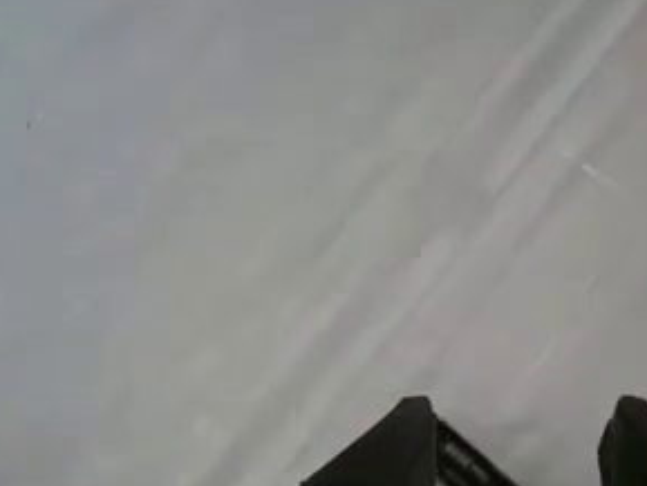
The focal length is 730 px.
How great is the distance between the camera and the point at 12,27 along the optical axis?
201 mm

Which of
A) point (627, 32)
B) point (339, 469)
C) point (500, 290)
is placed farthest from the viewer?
point (627, 32)

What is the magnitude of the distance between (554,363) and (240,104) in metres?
0.097

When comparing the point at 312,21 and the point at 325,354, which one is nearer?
the point at 325,354

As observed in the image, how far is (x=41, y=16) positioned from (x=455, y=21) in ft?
0.346

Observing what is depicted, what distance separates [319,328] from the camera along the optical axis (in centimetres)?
16.0

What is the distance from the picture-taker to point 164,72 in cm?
19.0

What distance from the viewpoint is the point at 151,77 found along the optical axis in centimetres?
19.0

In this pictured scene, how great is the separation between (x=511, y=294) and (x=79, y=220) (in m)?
0.101

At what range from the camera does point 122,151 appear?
18.3 cm

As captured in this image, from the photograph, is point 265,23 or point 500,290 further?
point 265,23

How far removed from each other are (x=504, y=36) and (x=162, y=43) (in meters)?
0.086

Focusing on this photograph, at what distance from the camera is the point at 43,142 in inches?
7.37

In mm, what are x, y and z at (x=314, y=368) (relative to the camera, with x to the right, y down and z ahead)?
(-2, 27, 157)

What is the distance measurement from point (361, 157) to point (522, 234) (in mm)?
42

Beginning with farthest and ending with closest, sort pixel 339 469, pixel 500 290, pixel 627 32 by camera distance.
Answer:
1. pixel 627 32
2. pixel 500 290
3. pixel 339 469

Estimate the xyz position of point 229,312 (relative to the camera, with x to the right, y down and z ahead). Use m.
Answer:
(-0.020, 0.016, 0.164)

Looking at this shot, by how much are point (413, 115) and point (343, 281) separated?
0.147ft

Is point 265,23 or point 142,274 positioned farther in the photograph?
point 265,23

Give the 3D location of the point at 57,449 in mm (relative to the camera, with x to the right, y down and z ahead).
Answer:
(-56, 44, 158)

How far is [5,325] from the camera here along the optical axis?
0.170m

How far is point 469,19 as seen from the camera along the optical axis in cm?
18.5

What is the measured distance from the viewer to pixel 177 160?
180 mm
